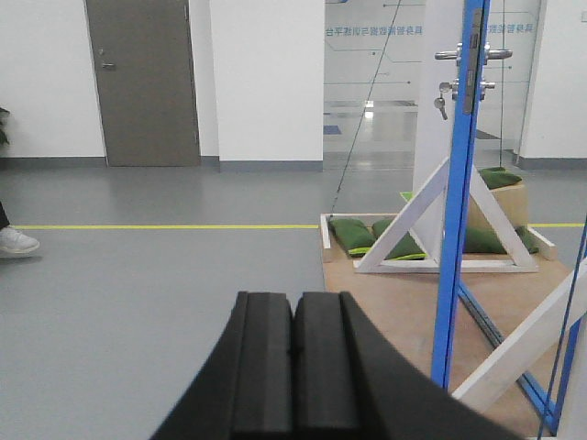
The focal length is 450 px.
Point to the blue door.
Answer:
[456,230]

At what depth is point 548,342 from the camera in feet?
3.388

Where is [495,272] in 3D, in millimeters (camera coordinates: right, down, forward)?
(959, 330, 2142)

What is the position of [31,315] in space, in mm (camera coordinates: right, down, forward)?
(-1063, 464, 1868)

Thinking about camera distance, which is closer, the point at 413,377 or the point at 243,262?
the point at 413,377

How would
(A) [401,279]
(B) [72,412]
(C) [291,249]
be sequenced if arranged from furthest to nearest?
(C) [291,249] → (A) [401,279] → (B) [72,412]

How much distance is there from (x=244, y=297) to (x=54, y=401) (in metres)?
1.571

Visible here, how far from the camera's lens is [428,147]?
89.54 inches

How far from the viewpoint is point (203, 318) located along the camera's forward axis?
1827mm

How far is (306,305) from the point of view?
10.6 centimetres

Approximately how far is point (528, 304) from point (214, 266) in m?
1.427

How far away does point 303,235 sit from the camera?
2.663 metres

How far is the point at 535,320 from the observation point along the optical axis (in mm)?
1025

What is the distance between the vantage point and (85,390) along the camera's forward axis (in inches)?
56.66

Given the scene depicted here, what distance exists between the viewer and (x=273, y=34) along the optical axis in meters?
3.829

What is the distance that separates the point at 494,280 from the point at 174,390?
146.3 cm

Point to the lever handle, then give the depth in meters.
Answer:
(498, 54), 1.043 meters

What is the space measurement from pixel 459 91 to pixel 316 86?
117.73 inches

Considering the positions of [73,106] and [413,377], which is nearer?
[413,377]
